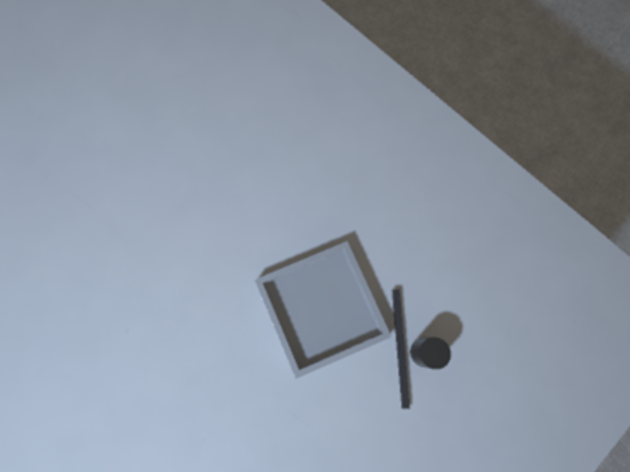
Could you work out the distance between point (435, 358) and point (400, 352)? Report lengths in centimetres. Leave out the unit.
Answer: 4
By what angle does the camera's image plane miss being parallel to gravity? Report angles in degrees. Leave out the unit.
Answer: 75
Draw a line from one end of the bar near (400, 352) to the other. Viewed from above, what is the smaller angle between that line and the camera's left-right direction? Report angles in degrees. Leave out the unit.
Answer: 87
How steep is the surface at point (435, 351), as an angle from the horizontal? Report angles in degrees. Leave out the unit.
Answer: 0
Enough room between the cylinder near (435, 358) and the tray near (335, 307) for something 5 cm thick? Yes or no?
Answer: no
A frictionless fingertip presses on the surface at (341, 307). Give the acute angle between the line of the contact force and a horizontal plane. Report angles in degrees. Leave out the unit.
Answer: 90
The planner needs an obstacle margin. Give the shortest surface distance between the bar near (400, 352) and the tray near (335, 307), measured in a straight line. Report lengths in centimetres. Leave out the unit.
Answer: 1
